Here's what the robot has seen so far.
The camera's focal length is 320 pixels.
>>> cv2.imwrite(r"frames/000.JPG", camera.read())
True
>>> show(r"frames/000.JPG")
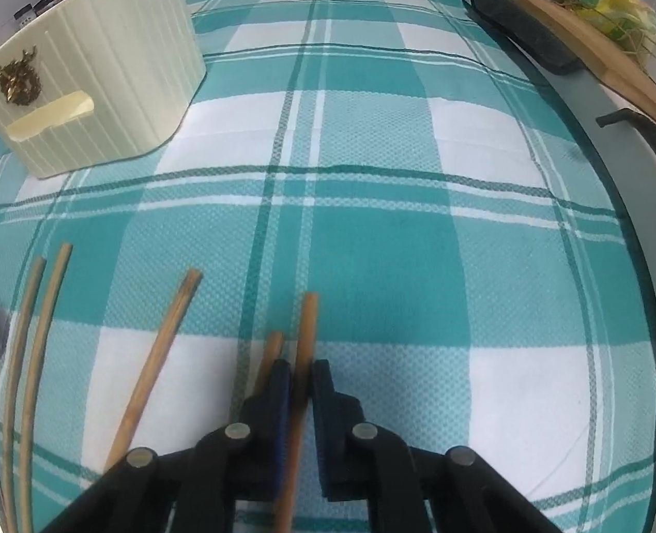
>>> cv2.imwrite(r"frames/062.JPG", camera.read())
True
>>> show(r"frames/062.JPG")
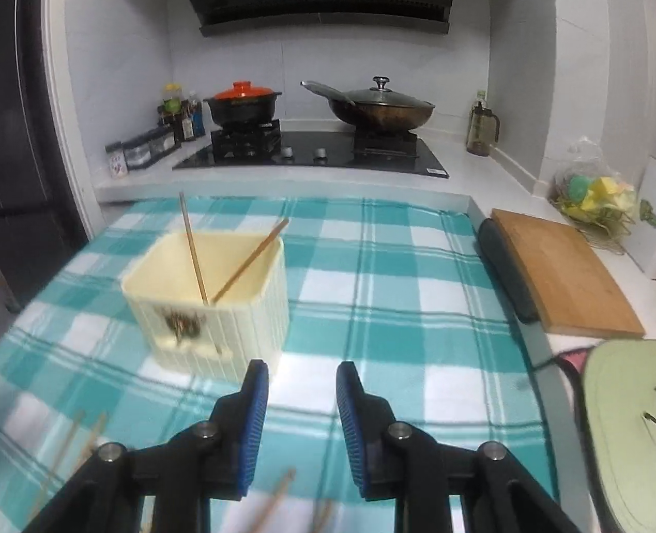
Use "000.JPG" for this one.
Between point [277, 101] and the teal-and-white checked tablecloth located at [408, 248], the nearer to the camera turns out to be the teal-and-white checked tablecloth located at [408, 248].
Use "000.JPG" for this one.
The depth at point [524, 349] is 0.13 m.
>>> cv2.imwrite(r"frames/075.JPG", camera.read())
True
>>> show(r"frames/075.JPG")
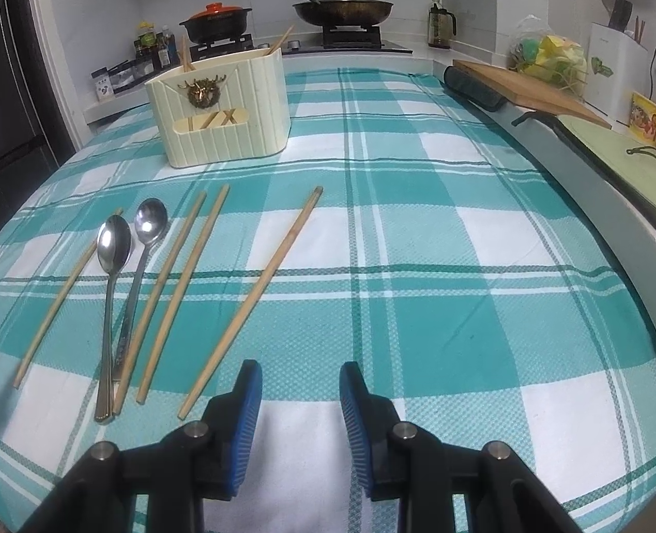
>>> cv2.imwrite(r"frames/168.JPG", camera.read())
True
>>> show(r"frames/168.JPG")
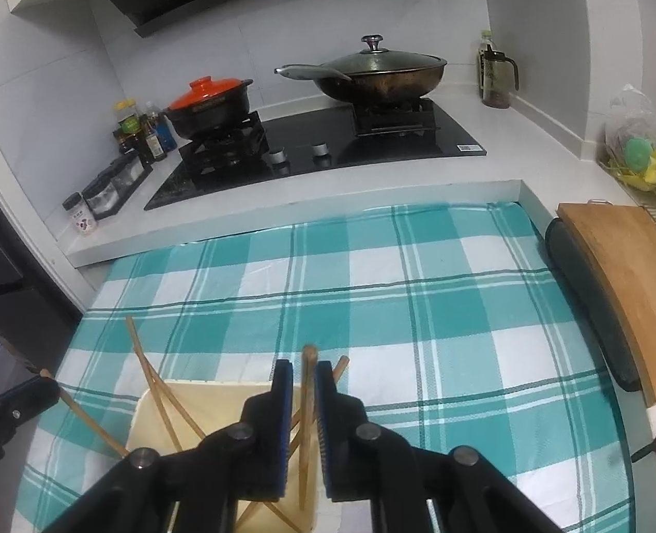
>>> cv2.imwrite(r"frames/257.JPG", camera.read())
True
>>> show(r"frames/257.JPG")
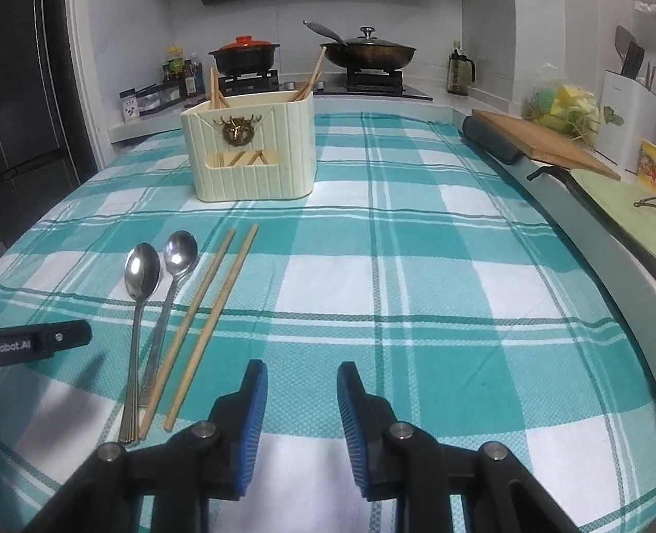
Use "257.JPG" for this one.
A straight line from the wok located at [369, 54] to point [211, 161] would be 0.73 m long.
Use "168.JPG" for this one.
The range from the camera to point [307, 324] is 0.41 m.
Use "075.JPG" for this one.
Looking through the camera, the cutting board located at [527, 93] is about 0.36 m away.
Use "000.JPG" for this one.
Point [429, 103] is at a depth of 0.20 m.
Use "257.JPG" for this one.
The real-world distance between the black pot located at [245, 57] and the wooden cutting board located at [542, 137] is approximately 0.90 m.
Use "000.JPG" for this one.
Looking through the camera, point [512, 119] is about 0.20 m away.
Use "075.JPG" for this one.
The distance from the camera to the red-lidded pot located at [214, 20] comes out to 0.74 m.
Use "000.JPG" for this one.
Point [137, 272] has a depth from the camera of 0.14 m.
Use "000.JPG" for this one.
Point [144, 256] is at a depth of 0.15 m.
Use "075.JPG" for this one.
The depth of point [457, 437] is 0.14 m.
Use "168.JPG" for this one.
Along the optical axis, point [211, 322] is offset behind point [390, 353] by 0.08 m.
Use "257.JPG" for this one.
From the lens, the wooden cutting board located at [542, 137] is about 0.46 m away.
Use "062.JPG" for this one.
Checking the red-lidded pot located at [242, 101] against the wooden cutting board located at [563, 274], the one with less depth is the wooden cutting board.
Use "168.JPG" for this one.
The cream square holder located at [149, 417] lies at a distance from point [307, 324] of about 0.23 m.
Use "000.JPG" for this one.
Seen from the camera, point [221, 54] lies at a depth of 0.25 m.
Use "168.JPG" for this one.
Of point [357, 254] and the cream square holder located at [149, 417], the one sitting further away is point [357, 254].
